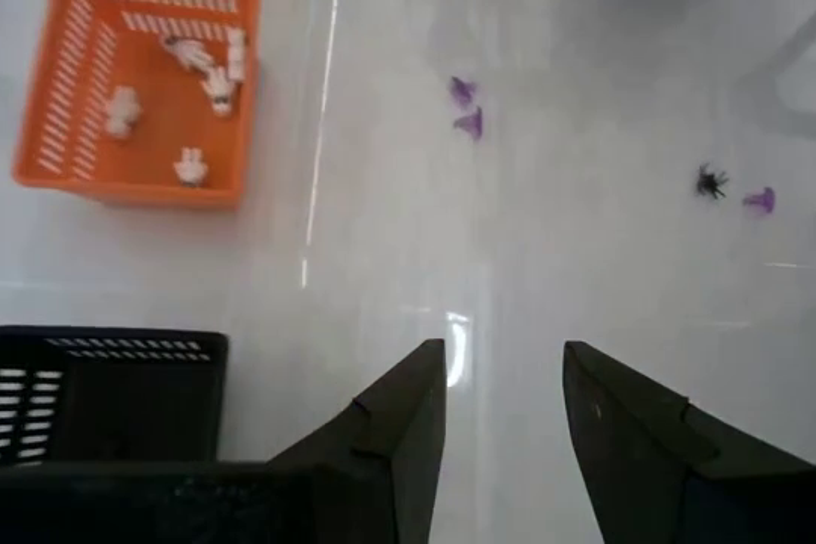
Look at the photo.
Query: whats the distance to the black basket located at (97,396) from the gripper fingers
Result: Approx. 29.0 centimeters
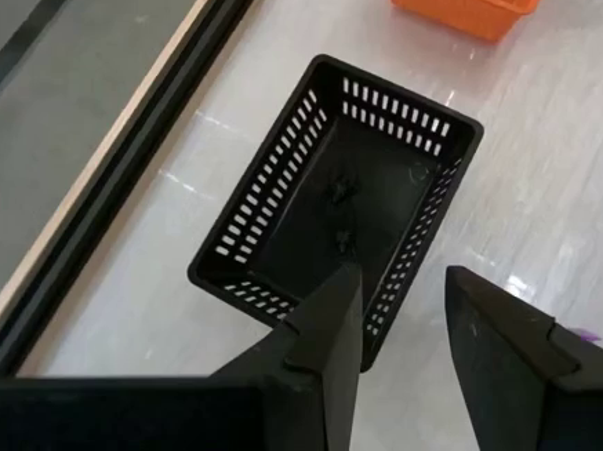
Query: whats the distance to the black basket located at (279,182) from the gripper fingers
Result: Approx. 19.5 centimeters
